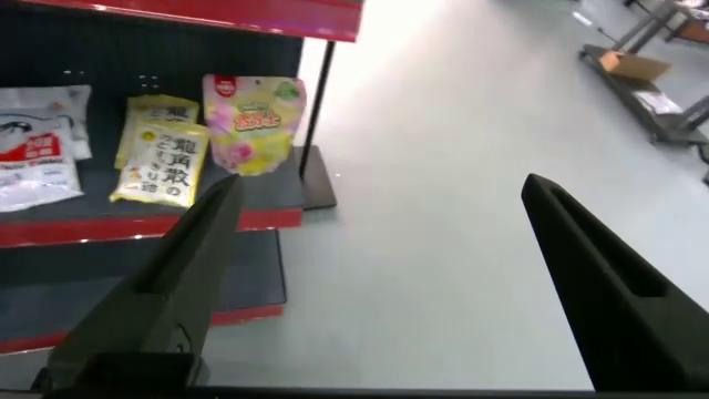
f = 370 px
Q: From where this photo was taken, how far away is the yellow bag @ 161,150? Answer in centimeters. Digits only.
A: 68.3
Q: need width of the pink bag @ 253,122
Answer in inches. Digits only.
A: 6.2
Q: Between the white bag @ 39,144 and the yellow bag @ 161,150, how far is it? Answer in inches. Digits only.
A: 7.0
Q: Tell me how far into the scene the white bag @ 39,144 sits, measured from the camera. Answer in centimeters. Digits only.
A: 60.3
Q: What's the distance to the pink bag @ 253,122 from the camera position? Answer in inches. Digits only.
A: 25.4
